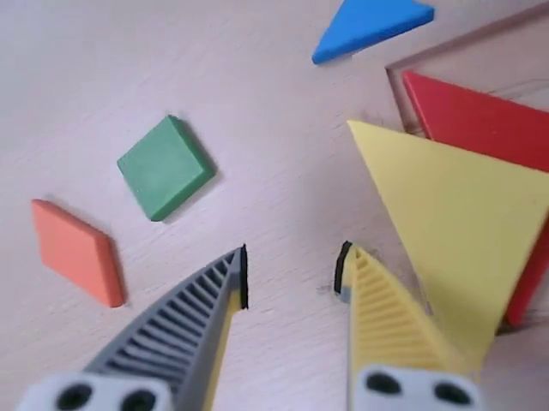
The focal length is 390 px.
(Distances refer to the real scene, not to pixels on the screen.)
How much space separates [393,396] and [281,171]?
0.106 m

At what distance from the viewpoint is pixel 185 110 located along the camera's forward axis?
0.184 m

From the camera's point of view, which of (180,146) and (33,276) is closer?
(180,146)

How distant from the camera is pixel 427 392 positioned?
0.231ft

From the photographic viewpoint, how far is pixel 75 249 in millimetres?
190

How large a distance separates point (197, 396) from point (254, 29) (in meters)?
0.151

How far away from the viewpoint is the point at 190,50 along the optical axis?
0.187 m

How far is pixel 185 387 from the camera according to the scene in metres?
0.074

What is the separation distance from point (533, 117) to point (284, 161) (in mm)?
90

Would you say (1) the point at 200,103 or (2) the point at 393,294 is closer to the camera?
(2) the point at 393,294

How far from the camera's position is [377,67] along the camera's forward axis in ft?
0.511

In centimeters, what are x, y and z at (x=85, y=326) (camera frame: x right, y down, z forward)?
(-8.8, 6.2, 19.2)

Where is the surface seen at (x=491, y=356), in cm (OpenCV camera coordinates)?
(7.8, 5.4, 13.4)

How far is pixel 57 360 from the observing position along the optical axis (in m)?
0.197

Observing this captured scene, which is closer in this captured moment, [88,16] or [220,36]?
[220,36]

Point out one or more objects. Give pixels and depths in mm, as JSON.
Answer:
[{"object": "yellow triangle", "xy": [455, 223], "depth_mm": 137}, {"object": "green square", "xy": [165, 166], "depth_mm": 176}]

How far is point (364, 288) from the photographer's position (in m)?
0.107
